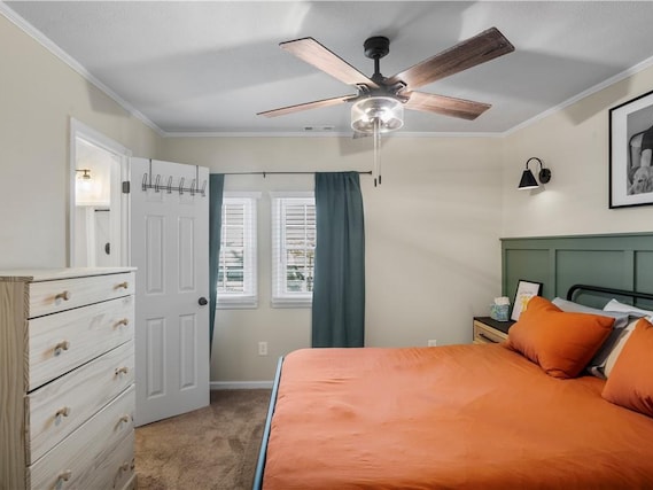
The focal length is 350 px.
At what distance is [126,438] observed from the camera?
198 centimetres

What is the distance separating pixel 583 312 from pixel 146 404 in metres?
3.33

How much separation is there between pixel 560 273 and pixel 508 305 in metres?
0.60

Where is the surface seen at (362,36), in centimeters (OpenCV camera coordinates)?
(20, -118, 197)

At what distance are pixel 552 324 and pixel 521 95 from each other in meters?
1.84

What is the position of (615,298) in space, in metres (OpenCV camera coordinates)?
(2.06, 0.38, 2.47)

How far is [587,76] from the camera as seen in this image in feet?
8.12

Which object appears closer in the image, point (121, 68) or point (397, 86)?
point (397, 86)

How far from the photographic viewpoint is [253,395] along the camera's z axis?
3460mm

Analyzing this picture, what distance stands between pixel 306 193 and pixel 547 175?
2249 mm

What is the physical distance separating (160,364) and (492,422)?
2.61 m

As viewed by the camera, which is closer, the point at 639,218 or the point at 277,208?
the point at 639,218

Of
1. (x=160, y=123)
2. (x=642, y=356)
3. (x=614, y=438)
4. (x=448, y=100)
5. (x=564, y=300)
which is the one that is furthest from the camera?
(x=160, y=123)

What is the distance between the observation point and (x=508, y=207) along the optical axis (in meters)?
3.69

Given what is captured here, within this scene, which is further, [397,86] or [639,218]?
[639,218]

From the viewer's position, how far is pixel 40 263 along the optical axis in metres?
1.97

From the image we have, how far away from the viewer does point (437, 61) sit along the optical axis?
1565mm

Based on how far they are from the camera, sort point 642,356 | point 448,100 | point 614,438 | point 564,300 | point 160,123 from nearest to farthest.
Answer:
point 614,438
point 642,356
point 448,100
point 564,300
point 160,123

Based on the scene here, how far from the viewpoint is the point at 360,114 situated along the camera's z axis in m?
1.94

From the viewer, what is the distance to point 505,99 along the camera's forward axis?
288 cm

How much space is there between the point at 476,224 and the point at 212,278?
112 inches

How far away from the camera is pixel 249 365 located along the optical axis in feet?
11.9

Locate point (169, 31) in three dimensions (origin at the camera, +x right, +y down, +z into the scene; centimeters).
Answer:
(-88, -119, 193)
